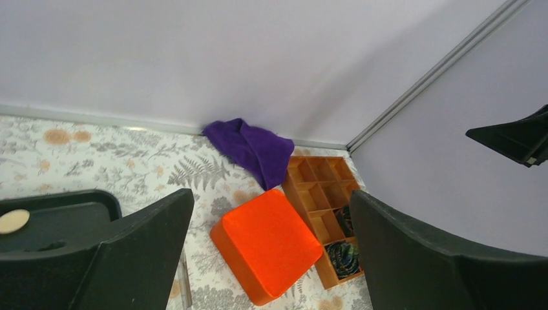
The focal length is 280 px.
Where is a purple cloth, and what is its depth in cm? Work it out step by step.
Location: (257, 150)
Edge pixels: (227, 121), (285, 171)
Span in pixels = sqrt((285 - 227)^2 + (171 - 121)^2) = 77 px
True span: about 21.0 cm
Depth = focal length * true span / span in pixels = 280 * 21.0 / 77 = 76.4 cm
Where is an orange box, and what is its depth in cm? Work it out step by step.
Location: (269, 247)
Edge pixels: (241, 205), (293, 283)
Span in pixels = sqrt((293 - 241)^2 + (283 - 205)^2) = 94 px
True span: about 18.2 cm
Depth = focal length * true span / span in pixels = 280 * 18.2 / 94 = 54.2 cm
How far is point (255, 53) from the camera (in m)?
0.606
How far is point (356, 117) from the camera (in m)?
0.955
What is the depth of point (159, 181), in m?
0.581
